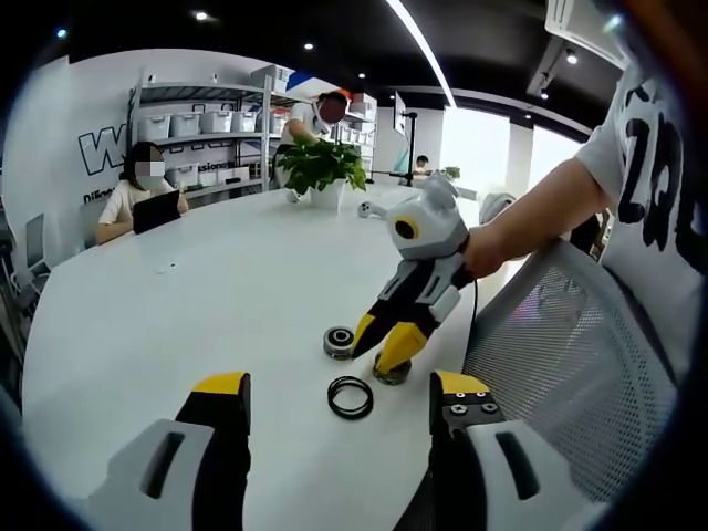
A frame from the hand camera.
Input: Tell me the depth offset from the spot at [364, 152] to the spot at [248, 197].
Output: approximately -314.0 cm
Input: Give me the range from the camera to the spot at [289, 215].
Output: approximately 84.0 cm
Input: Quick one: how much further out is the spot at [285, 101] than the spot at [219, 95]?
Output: approximately 63.6 cm
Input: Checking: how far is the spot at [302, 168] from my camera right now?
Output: approximately 83.8 cm
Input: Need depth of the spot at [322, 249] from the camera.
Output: approximately 56.6 cm
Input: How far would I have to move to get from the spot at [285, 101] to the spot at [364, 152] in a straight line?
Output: approximately 219.5 cm
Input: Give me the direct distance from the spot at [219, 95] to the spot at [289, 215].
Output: approximately 237.0 cm
